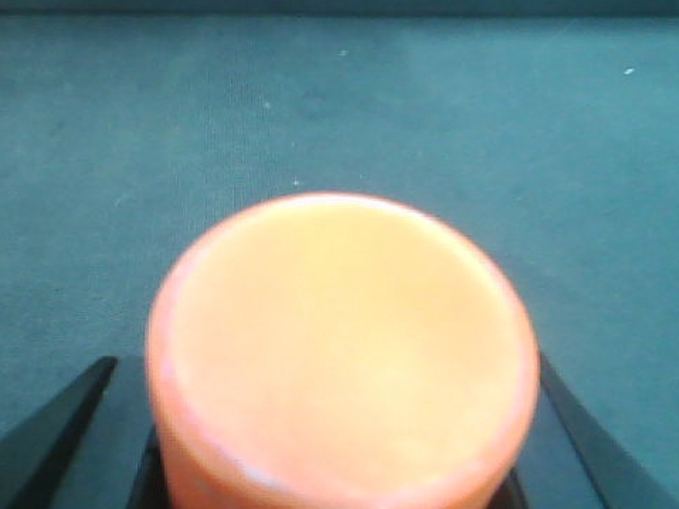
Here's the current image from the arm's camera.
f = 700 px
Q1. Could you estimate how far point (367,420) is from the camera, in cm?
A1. It's about 7.9 cm away.

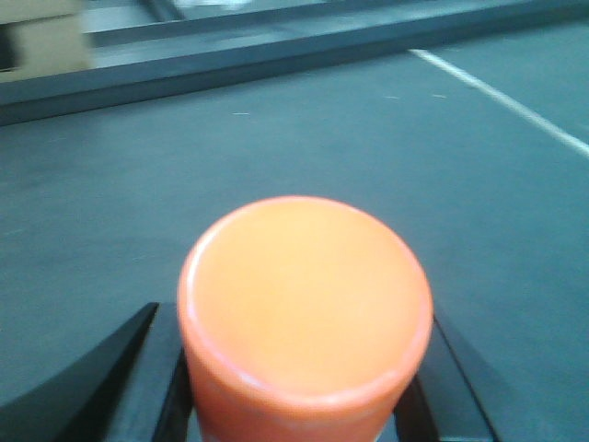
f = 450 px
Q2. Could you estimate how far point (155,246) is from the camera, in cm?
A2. It's about 58.6 cm away.

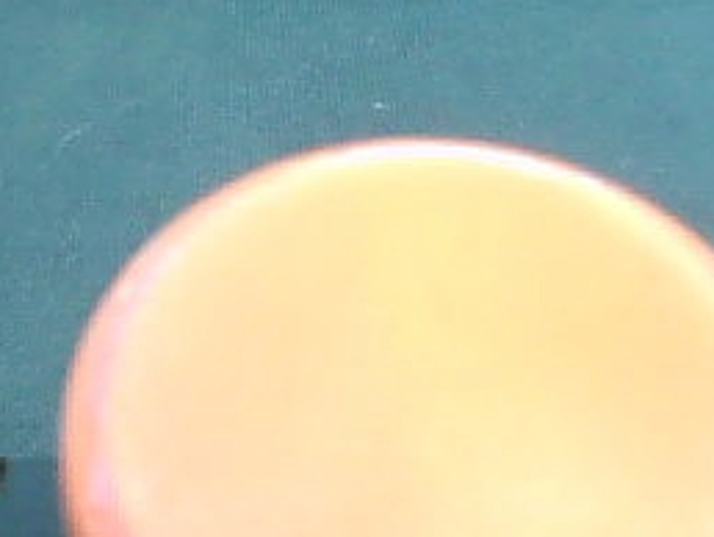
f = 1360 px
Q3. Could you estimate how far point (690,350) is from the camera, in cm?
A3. It's about 8.9 cm away.

